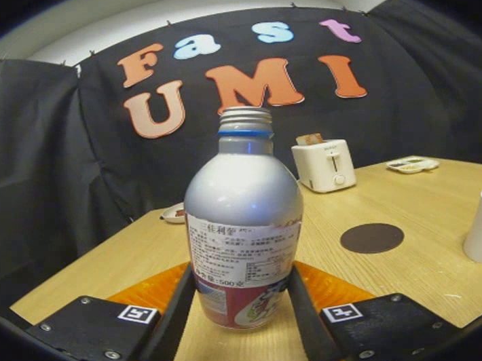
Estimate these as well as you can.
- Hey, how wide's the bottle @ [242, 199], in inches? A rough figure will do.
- Edge to edge, the bottle @ [242, 199] spans 2 in.
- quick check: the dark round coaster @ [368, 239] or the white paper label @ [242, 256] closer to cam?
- The nearer to the camera, of the dark round coaster @ [368, 239] and the white paper label @ [242, 256], is the white paper label.
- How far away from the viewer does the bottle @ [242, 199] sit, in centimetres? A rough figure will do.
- The camera is separated from the bottle @ [242, 199] by 10 cm.
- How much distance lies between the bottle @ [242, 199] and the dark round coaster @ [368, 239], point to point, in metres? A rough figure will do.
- The 3D distance between the bottle @ [242, 199] and the dark round coaster @ [368, 239] comes to 0.28 m.
